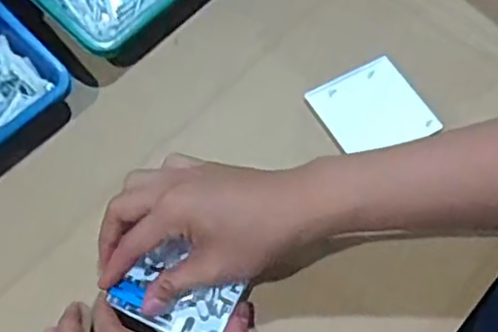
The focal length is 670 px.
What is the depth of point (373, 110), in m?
0.565
